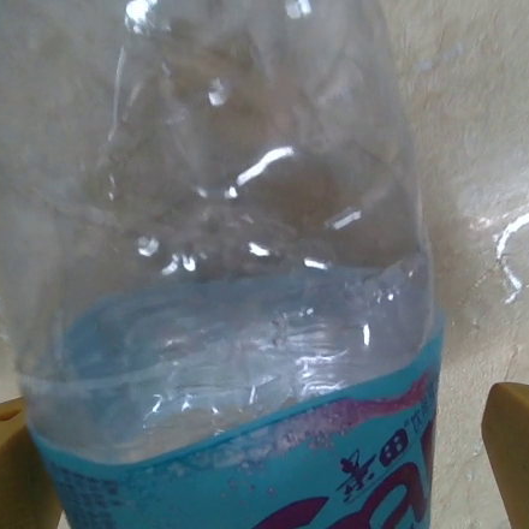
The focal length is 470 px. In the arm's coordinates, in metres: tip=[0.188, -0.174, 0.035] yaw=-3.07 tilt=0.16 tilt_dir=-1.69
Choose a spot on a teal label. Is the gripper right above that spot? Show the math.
Teal label: pixel (343, 459)
Going straight down, the gripper lands at: (274, 352)
Offset right in the image ≈ 0.008 m
Offset up in the image ≈ 0.014 m, ignoring height (the point only appears below the landing spot because of the viewpoint)
Image right, in the arm's axes = (cos(yaw), sin(yaw)) = (cos(-3.07), sin(-3.07)) = (-0.997, -0.072)
Image up, in the arm's axes = (-sin(yaw), cos(yaw)) = (0.072, -0.997)
Move = offset right · image right + offset up · image up = 0.008 · (-0.997, -0.072) + 0.014 · (0.072, -0.997) = (-0.007, -0.015) m
Target = tip + move = (0.188, -0.174) + (-0.007, -0.015) = (0.181, -0.189) m
Distance to move = √((-0.007)² + (-0.015)²) = 0.017 m
Lined up (within 0.02 m)? 0.017 < 0.02, so yes
